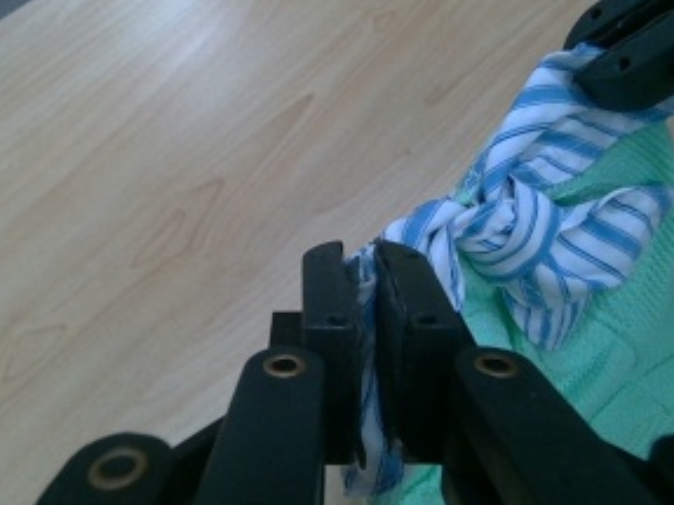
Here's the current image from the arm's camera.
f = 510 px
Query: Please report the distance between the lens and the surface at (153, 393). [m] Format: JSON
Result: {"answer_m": 0.204}
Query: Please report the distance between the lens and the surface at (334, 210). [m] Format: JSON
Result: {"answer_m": 0.247}
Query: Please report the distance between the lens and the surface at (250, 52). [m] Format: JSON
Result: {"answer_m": 0.292}
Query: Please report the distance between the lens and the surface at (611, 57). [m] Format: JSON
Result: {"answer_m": 0.112}
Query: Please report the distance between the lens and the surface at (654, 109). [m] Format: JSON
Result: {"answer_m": 0.122}
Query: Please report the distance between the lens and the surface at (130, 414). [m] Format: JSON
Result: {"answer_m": 0.200}
